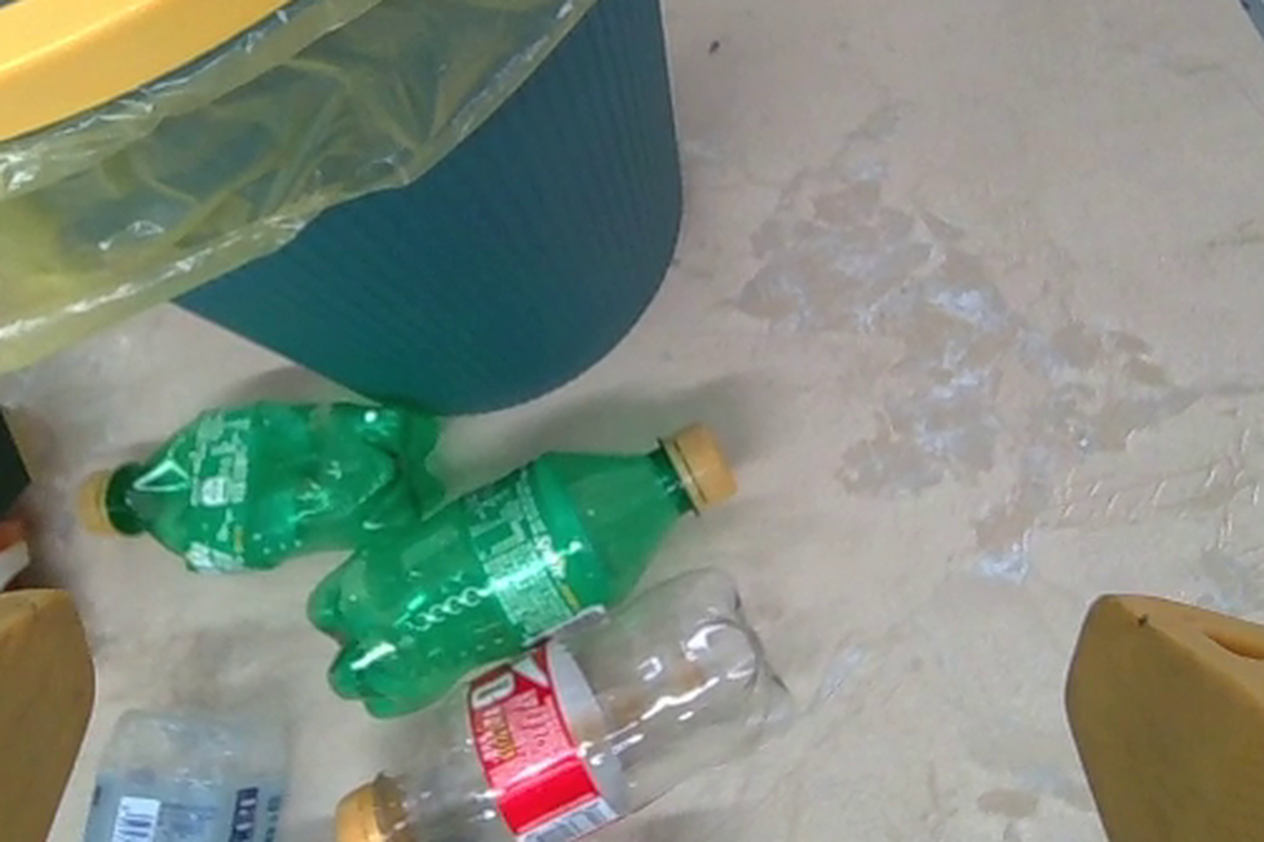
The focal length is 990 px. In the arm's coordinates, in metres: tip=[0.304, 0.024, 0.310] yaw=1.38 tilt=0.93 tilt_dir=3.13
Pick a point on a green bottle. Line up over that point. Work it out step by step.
Green bottle: at (440, 597)
Where the gripper would land: (758, 717)
Gap right in the picture ~ -0.106 m
Gap up in the picture ~ 0.038 m
Picture right, in the arm's axes = (cos(yaw), sin(yaw)) = (cos(1.38), sin(1.38)) = (0.190, 0.982)
Picture up, in the arm's axes = (-sin(yaw), cos(yaw)) = (-0.982, 0.190)
Move = gap right * picture right + gap up * picture up = -0.106 * (0.190, 0.982) + 0.038 * (-0.982, 0.190) = (-0.057, -0.097) m
Goal = tip + move = (0.304, 0.024) + (-0.057, -0.097) = (0.247, -0.073) m
Length of the move = sqrt((-0.057)**2 + (-0.097)**2) = 0.113 m
Lined up to begin with (within 0.02 m)? 0.113 >= 0.02, so no
